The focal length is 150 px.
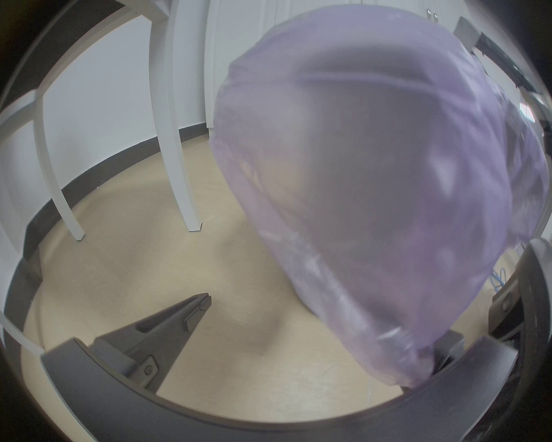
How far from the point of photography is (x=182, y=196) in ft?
0.75

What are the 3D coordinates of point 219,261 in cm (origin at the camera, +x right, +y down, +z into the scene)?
(-9.2, 6.6, 23.2)

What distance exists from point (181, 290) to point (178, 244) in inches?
3.71

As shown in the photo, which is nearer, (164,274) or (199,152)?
(164,274)

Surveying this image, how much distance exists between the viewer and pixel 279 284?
21.2 centimetres

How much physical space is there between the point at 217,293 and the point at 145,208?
0.32 meters

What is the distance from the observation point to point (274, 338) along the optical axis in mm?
154

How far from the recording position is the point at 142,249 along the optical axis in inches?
8.92

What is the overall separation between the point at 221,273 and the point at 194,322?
0.15 m

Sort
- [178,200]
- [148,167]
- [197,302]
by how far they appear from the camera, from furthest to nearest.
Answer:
1. [148,167]
2. [178,200]
3. [197,302]

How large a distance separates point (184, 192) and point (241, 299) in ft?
0.63

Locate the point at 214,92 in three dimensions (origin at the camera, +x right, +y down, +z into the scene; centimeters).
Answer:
(-34.3, -73.0, 64.4)

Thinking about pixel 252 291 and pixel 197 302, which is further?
pixel 252 291

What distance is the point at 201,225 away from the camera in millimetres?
284

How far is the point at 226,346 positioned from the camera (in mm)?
141

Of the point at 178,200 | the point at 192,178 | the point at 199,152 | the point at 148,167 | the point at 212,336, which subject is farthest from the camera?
the point at 199,152

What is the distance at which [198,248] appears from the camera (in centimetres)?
24.7

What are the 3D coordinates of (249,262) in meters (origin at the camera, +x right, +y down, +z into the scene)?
(-0.043, 0.067, 0.237)

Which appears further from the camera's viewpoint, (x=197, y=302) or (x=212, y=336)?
(x=212, y=336)

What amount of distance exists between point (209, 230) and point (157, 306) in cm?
16.5

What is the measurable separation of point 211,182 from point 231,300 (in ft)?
1.19

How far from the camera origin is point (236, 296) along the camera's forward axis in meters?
0.19

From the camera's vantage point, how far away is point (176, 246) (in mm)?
245
